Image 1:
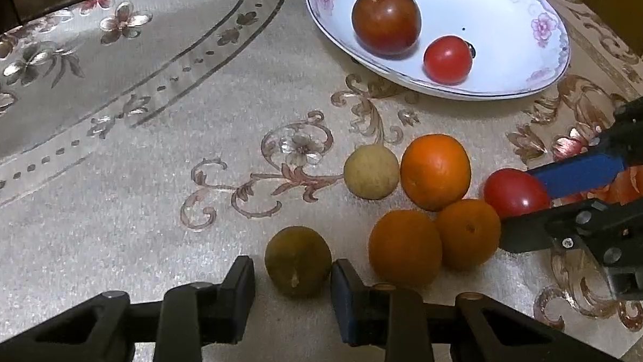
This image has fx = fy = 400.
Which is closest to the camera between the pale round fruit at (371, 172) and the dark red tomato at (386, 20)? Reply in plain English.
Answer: The pale round fruit sits closer.
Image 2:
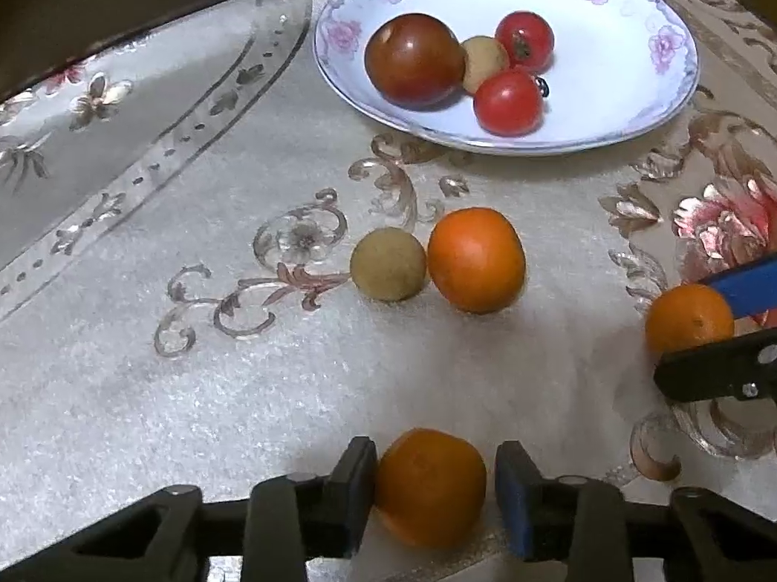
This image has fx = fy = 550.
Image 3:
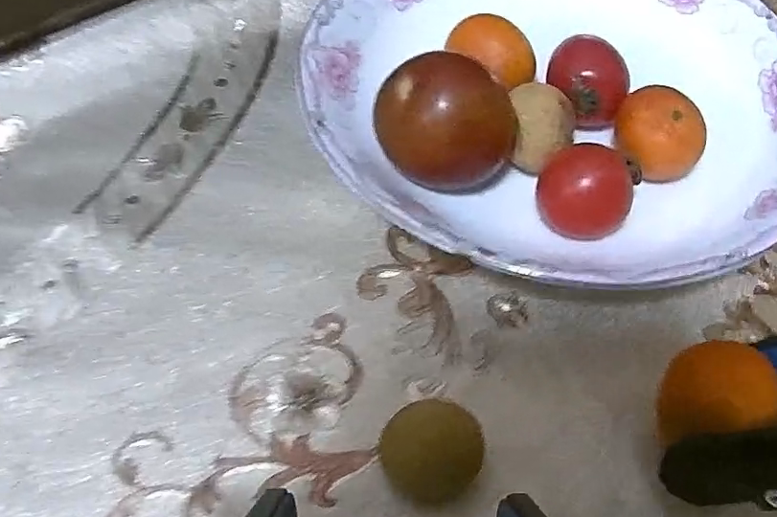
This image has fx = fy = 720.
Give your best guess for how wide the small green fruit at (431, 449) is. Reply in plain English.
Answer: Maybe 26 millimeters.
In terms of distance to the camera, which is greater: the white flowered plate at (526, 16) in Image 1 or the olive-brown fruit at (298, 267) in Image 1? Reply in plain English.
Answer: I'd go with the white flowered plate.
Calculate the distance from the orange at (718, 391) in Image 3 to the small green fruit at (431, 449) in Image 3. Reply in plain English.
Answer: They're about 68 millimeters apart.
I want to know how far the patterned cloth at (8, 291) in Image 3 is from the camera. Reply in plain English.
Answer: About 212 millimeters.
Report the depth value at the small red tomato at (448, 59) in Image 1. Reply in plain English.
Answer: About 204 millimeters from the camera.
